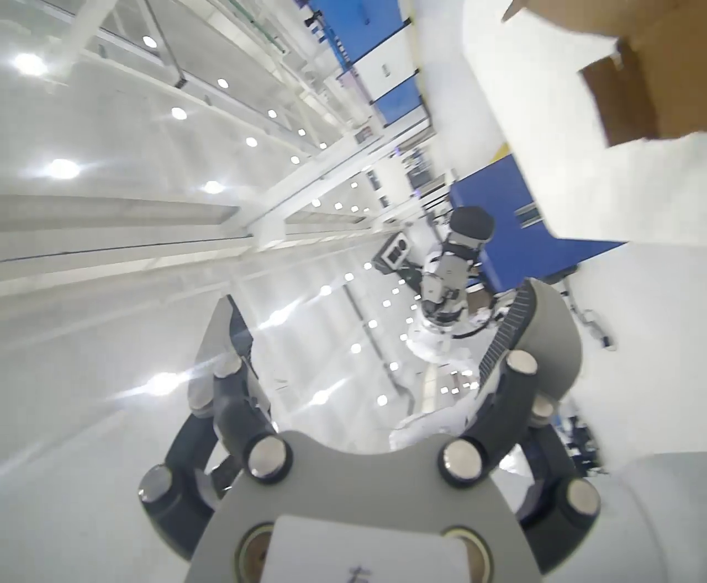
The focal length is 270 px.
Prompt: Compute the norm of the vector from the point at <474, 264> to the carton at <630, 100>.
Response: approx. 211 millimeters

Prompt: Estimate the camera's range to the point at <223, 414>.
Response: approx. 69 millimeters

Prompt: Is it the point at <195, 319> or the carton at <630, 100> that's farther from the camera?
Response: the point at <195, 319>

